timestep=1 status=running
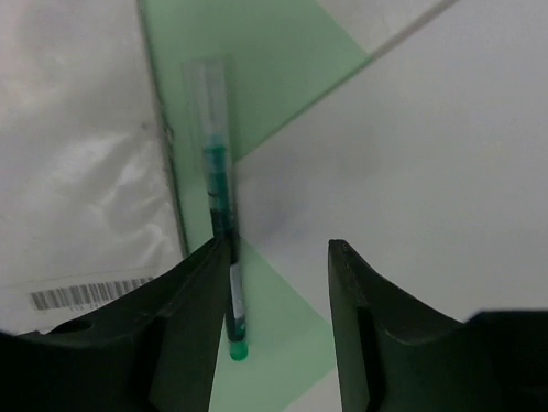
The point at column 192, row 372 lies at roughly 3.9 in from the camera.
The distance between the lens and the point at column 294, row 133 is 6.6 in.
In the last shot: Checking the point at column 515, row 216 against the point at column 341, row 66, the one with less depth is the point at column 341, row 66.
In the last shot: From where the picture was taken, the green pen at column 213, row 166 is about 6.5 in away.
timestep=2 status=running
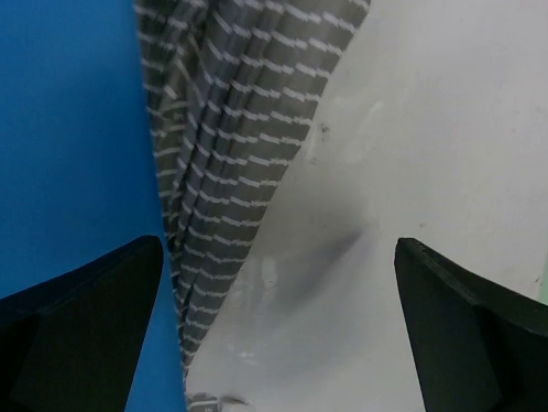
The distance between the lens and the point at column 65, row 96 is 5.8 in.
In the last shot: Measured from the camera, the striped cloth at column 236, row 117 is 4.9 in away.
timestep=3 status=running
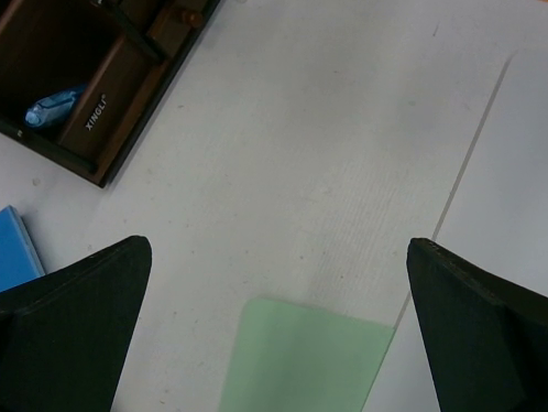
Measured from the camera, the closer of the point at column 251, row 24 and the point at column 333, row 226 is the point at column 333, row 226.
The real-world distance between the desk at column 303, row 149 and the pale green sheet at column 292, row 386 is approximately 6.5 in.
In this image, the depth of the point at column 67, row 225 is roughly 13.9 in.
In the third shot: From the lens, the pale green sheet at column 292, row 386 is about 11.0 in away.
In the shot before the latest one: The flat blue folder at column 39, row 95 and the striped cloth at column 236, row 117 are 2.9 in apart.
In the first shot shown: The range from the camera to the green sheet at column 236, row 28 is 5.9 in.
